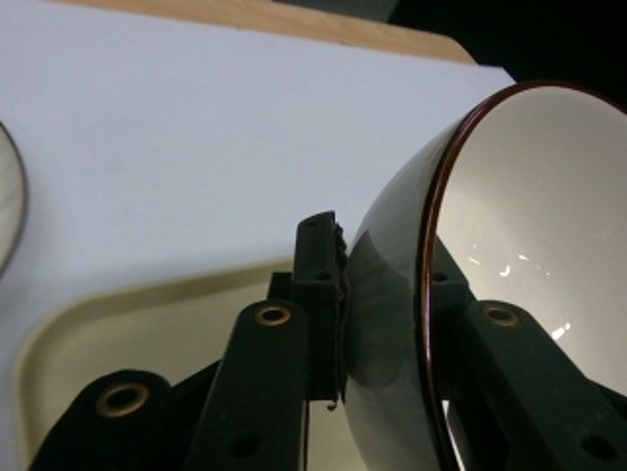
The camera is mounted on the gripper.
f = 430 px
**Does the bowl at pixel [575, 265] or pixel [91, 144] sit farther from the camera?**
Pixel [91, 144].

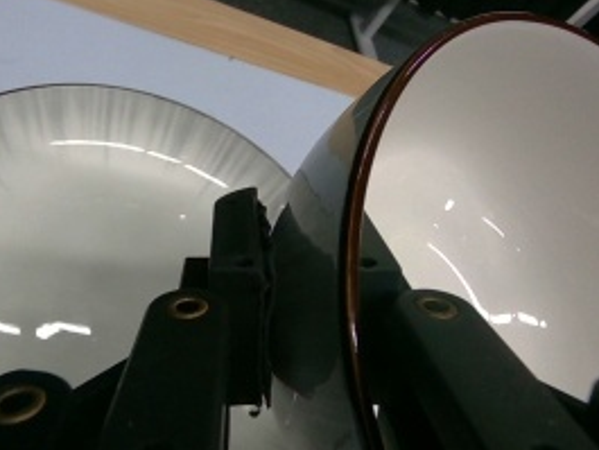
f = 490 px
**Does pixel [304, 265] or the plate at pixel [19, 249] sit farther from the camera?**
The plate at pixel [19, 249].

